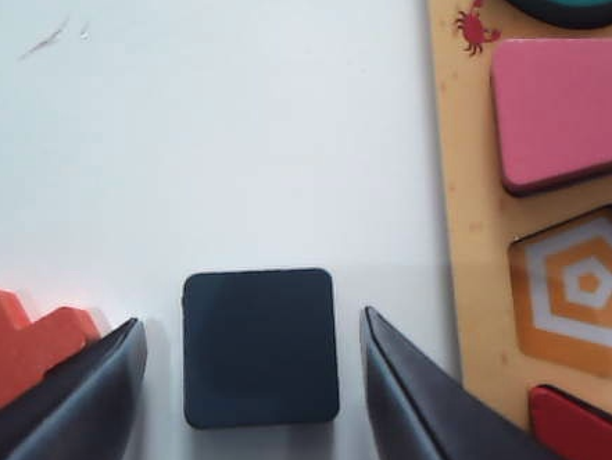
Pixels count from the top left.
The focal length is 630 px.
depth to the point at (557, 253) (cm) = 15
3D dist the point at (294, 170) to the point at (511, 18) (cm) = 7
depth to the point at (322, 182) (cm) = 16
